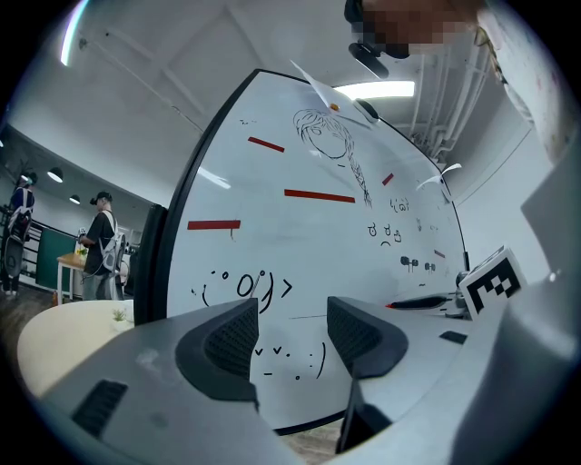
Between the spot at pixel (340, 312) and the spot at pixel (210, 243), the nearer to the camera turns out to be the spot at pixel (340, 312).
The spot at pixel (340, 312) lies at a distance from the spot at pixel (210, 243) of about 15 cm.
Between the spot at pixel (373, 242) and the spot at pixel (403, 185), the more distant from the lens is the spot at pixel (403, 185).
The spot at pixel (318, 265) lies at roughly 18 cm from the camera.
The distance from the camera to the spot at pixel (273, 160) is 20 cm.
